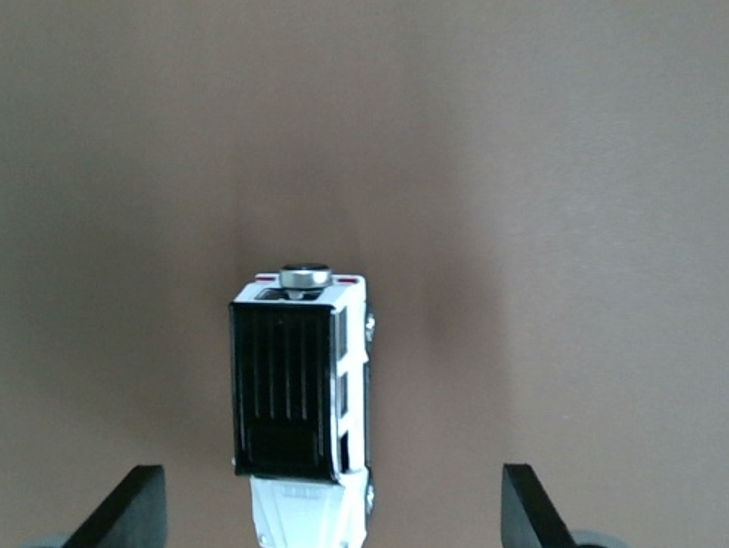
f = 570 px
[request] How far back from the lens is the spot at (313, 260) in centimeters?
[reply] 26.3
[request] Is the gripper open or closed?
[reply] The gripper is open, with its two fingers spread apart.
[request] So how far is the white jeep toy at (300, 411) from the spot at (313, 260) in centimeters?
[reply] 7.2
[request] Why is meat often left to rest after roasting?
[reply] Resting helps the meat keep more of its juices when it is cut.
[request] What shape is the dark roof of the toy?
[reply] Roughly rectangular.
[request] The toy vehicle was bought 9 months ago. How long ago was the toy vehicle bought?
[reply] It was bought 9 months ago.
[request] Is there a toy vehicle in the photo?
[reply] Yes, there is a toy vehicle on the surface.
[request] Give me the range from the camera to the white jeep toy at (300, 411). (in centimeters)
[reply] 22.2
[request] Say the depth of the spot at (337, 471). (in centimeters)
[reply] 22.4
